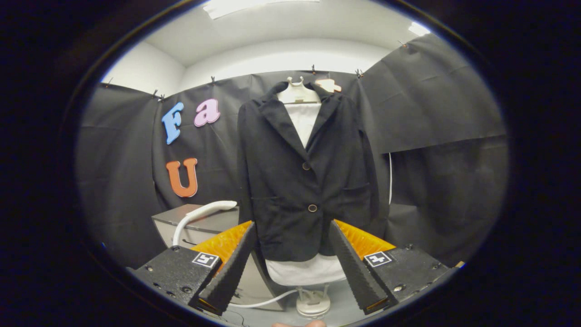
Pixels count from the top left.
How far away from the viewer does pixel (179, 170) sit in cm? A rough figure will do. Answer in a sentence. Answer: Pixel (179, 170) has a depth from the camera of 79 centimeters.
How much is the distance from pixel (297, 245) to pixel (255, 185) in cm? A rough figure will do. Answer in a sentence. Answer: The straight-line distance between pixel (297, 245) and pixel (255, 185) is 22 centimeters.
Depth estimate for pixel (331, 200), please. I need it in cm. A rough figure will do. Answer in a sentence. Answer: The distance between the camera and pixel (331, 200) comes out to 36 centimeters.
